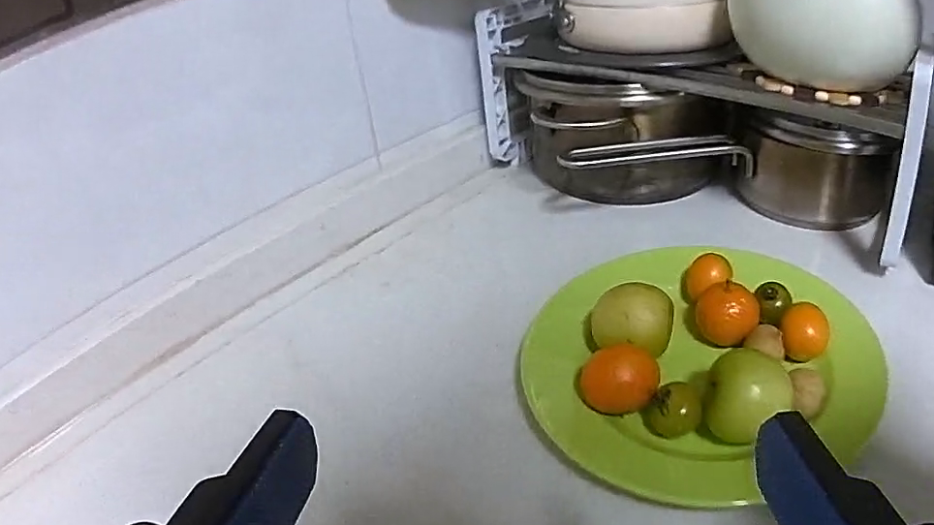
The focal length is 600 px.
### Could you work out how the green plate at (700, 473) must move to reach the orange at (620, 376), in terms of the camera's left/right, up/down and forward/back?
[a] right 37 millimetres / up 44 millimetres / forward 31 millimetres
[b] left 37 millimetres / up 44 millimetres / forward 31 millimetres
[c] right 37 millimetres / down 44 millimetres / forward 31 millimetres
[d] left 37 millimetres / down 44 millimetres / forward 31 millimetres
[b] left 37 millimetres / up 44 millimetres / forward 31 millimetres

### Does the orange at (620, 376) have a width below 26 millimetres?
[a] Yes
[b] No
[b] No

